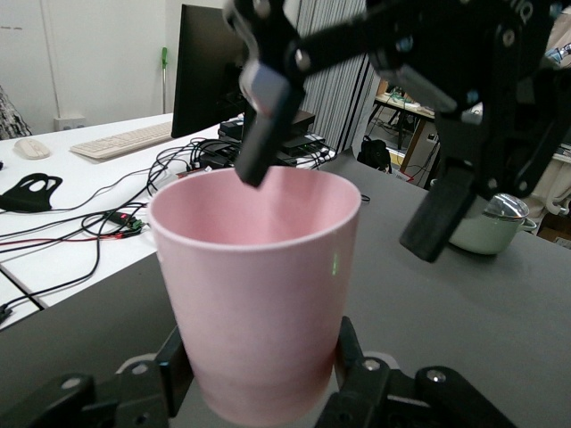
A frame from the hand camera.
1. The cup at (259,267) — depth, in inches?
3.3 inches
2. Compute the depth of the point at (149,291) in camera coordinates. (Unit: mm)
642 millimetres
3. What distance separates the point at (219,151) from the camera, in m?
1.142 metres
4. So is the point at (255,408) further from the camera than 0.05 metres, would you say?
yes
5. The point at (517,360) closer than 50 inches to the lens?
yes
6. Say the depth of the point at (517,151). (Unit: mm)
168 millimetres
